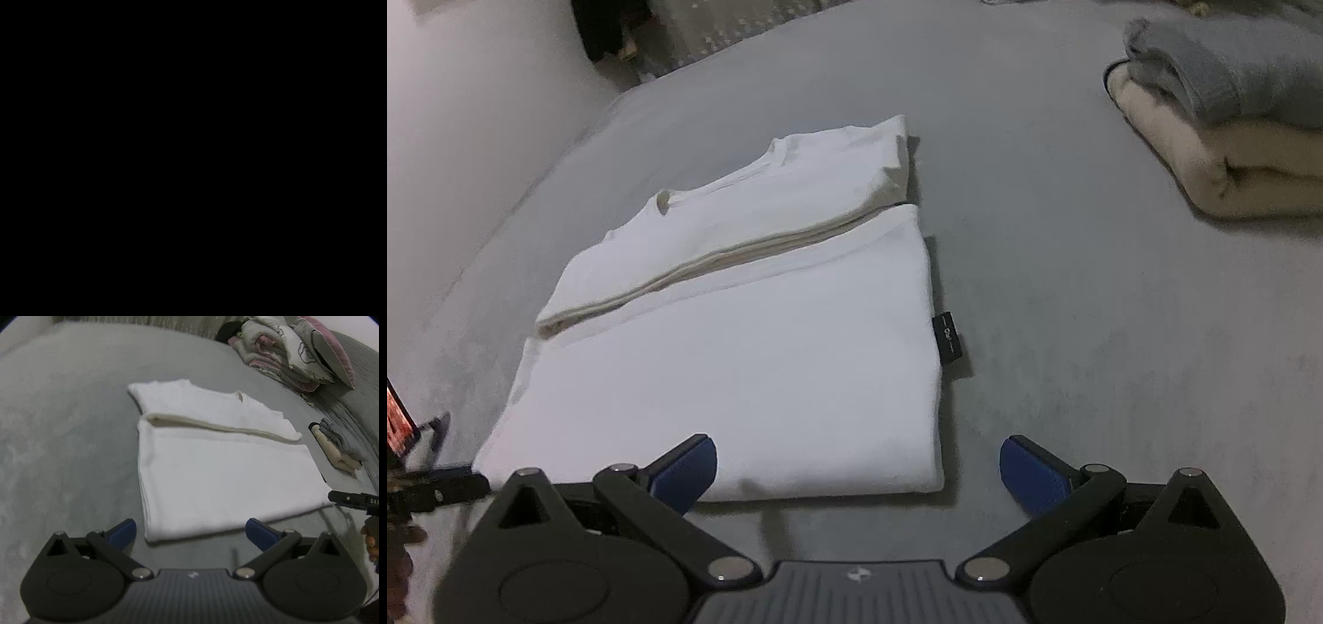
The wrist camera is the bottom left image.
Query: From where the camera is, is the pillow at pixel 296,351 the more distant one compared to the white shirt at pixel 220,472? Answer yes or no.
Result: Yes
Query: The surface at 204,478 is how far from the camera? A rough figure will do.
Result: 214 mm
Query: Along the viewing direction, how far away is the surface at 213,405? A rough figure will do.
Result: 328 mm
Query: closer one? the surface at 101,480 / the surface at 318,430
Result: The surface at 101,480
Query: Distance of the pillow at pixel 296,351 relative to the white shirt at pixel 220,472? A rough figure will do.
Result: 928 mm
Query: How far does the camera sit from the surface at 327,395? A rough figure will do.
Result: 761 mm
